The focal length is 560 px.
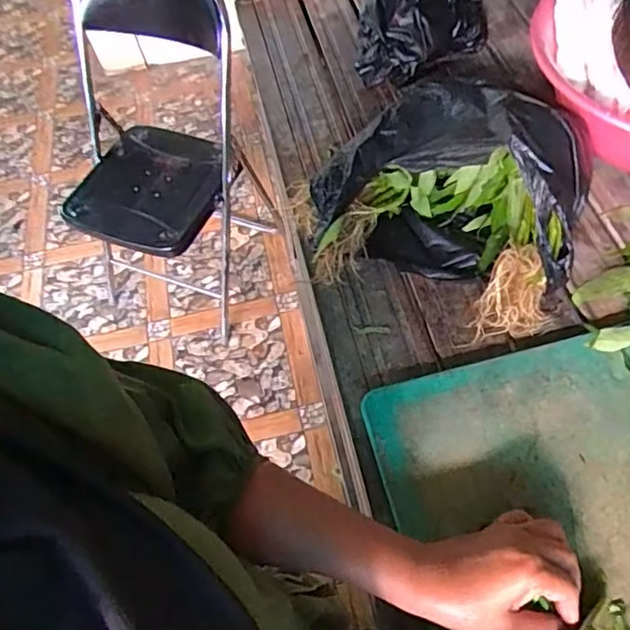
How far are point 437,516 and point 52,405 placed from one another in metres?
0.322

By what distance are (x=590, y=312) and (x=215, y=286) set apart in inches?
54.76

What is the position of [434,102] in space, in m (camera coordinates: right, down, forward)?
(0.129, -0.226, 0.605)

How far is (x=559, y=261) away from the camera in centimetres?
54.8

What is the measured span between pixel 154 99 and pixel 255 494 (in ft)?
7.900

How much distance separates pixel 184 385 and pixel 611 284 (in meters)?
0.445

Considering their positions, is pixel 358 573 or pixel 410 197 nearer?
pixel 358 573

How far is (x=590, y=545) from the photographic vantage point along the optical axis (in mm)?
418

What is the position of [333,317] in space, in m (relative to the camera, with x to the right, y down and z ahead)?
(0.020, 0.003, 0.592)

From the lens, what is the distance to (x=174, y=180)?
5.104ft

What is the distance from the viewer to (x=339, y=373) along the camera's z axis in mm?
552

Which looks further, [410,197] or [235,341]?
[235,341]

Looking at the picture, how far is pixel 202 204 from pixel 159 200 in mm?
157

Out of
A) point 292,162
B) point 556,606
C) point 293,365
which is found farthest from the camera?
point 293,365

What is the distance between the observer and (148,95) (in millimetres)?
2512

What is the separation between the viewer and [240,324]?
5.682ft

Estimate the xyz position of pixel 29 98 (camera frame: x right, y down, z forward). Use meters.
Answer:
(-1.222, -0.925, 2.568)

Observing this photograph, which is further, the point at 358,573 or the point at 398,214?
the point at 398,214

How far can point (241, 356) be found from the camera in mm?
1676

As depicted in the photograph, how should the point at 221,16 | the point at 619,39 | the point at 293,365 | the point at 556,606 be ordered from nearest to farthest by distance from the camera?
the point at 556,606, the point at 619,39, the point at 221,16, the point at 293,365

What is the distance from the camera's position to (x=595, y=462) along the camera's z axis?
45.4 centimetres

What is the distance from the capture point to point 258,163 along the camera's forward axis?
7.431ft

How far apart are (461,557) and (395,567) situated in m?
0.048
